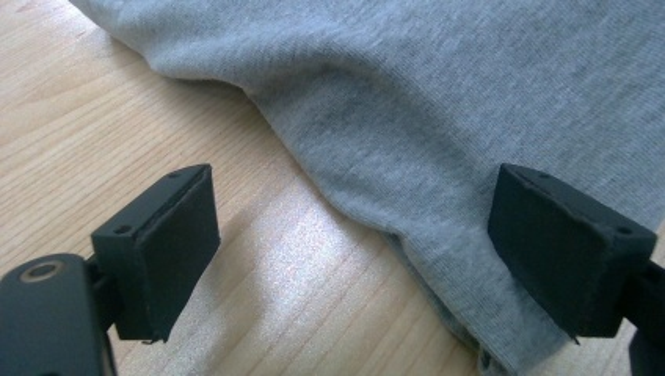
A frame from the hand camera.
If I'm looking through this camera, how far away is the spot at x=435, y=108?
Answer: 9.2 cm
Please tell me the depth of the spot at x=80, y=148 as seen from the camera.
Answer: 12.6 cm
Compute the depth of the spot at x=610, y=61 in camera coordinates.
Answer: 9.7 cm
please estimate depth for the spot at x=439, y=340
Answer: 9.4 cm
How far does the spot at x=96, y=268 lie from the point of view of this shot?
Answer: 6.6 cm
camera to the spot at x=3, y=237 distance pls
Answer: 11.2 cm
Can you tell how far the spot at x=540, y=265 is from the camera?
Answer: 7.7 cm
